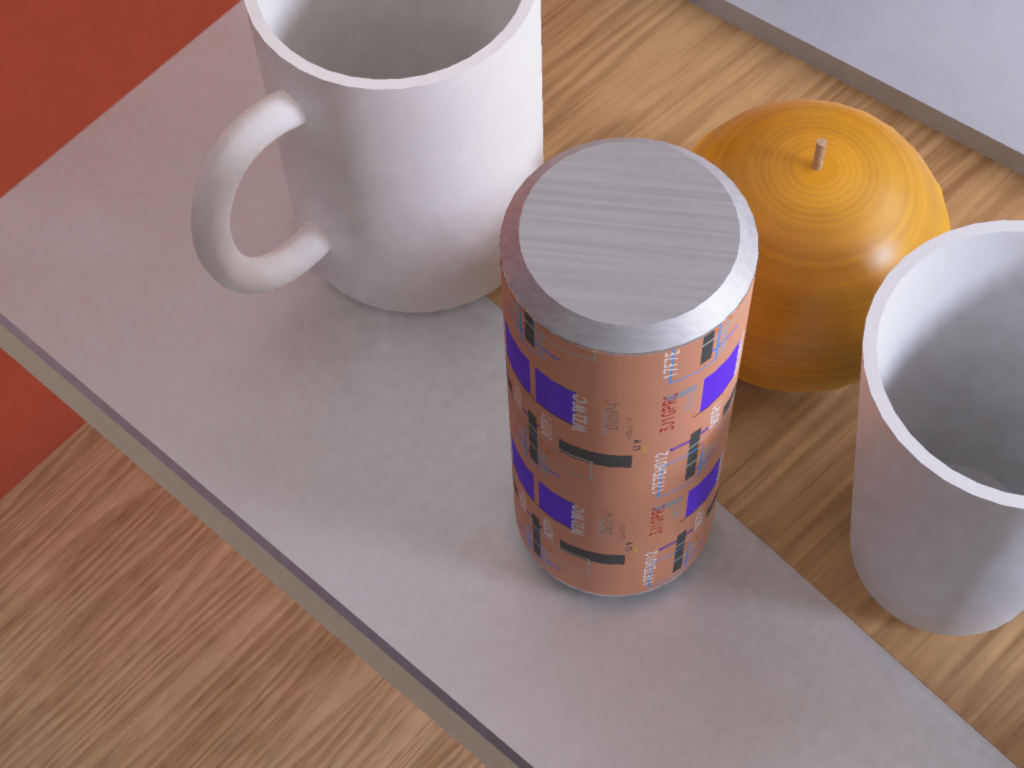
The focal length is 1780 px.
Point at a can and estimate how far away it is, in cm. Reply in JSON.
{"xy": [622, 356], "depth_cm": 35.4}
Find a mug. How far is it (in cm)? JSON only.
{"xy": [383, 146], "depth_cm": 44.2}
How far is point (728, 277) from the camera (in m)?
0.36
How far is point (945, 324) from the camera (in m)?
0.43
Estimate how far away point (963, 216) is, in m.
0.52
